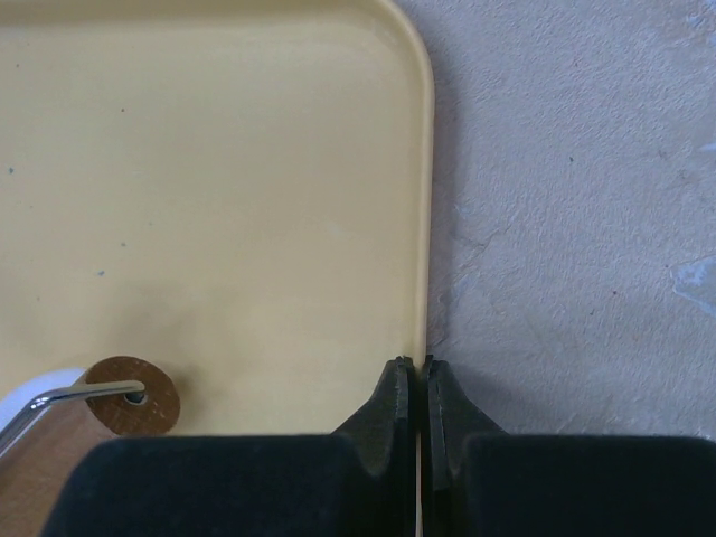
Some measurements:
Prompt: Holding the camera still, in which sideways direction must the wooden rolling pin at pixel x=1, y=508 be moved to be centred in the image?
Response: Right

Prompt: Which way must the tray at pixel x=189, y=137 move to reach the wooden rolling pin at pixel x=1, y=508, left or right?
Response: Left

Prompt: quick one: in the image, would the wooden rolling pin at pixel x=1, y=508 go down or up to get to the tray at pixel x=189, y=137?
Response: Up

